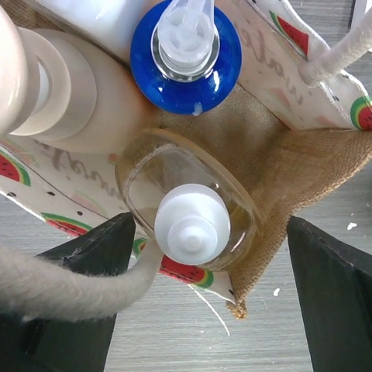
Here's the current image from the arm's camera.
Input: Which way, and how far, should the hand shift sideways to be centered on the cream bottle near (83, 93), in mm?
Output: Left: 55 millimetres.
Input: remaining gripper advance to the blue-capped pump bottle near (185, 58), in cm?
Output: 2.2 centimetres.
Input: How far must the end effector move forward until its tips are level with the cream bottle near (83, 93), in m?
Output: 0.033 metres.
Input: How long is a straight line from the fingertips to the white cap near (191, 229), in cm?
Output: 3.8 centimetres.
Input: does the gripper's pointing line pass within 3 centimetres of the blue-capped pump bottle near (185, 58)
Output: No.
